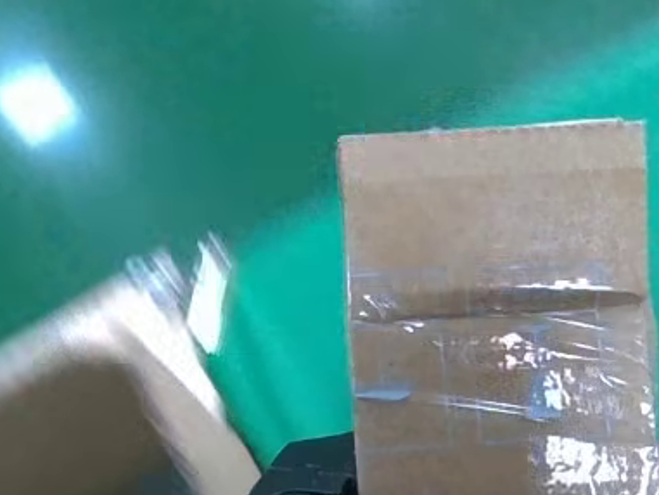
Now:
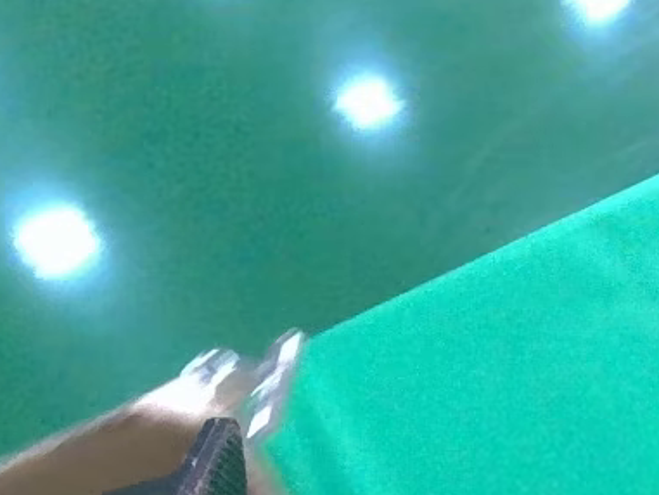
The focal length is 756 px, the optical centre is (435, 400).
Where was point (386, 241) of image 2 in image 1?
[307, 155]
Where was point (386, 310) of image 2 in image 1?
[306, 223]
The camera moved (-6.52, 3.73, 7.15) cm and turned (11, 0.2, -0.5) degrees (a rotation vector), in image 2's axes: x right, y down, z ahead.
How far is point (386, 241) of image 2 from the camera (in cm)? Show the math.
Match in image 1: (307, 155)
Lens distortion: small
With the camera's turn undone = (307, 155) rotated by (-11, -0.2, 0.5) degrees = (311, 307)
Shift in x = 311 − 386 = -75 px
Pixels from centre = 311 − 435 = -124 px
Depth = (focal length × move right − pixels from centre × move ahead) ÷ shift = (756 × (-6.52) − (-124) × 7.15) ÷ (-75) = (-4929.12 − (-886.6)) ÷ (-75) = -4042.52 ÷ (-75) = 53.9 cm
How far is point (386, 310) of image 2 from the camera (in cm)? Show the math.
Match in image 1: (306, 223)
Lens distortion: small
With the camera's turn undone = (306, 223) rotated by (-11, -0.2, 0.5) degrees = (308, 370)
Shift in x = 308 − 386 = -78 px
Pixels from centre = 308 − 435 = -127 px
Depth = (focal length × move right − pixels from centre × move ahead) ÷ shift = (756 × (-6.52) − (-127) × 7.15) ÷ (-78) = (-4929.12 − (-908.05)) ÷ (-78) = -4021.07 ÷ (-78) = 51.6 cm
